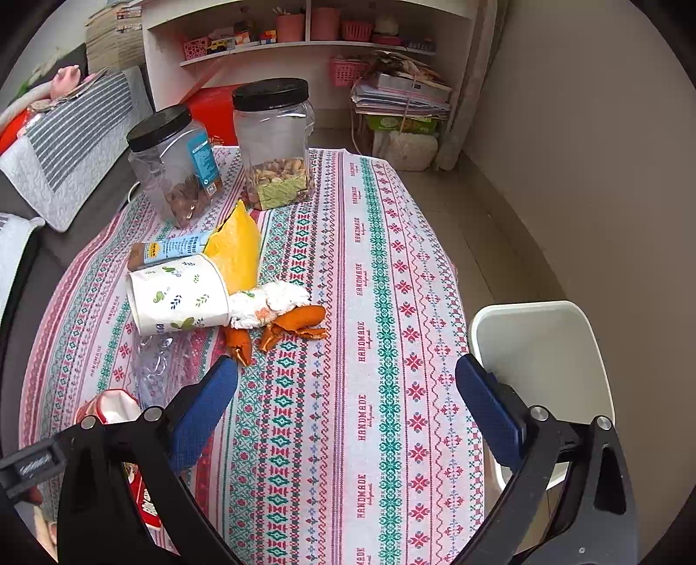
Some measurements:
Q: At what distance from the camera does the surface at (x=392, y=439) appear? [centimeters] No need to be exact. Reply in plain English.
A: From where the picture was taken, the surface at (x=392, y=439) is about 20 centimeters away.
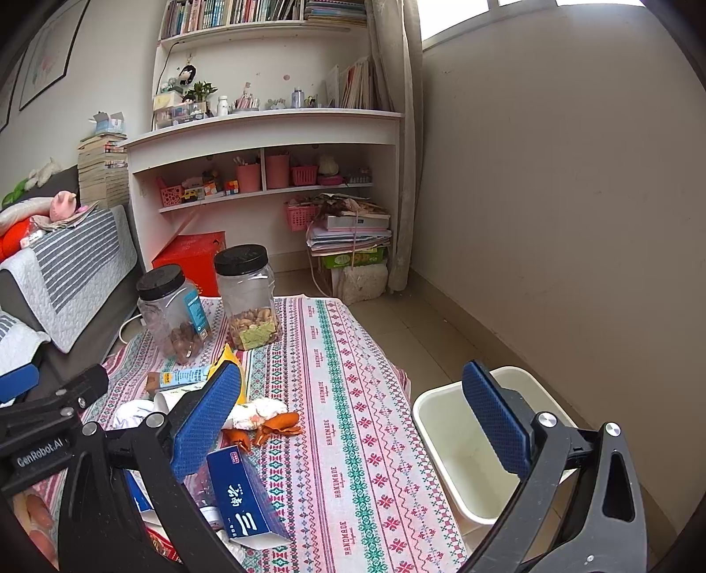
Q: At what distance from the camera does the surface at (x=446, y=73) appear? [centimeters] No need to be exact. Reply in plain English.
A: From where the picture was taken, the surface at (x=446, y=73) is about 70 centimeters away.
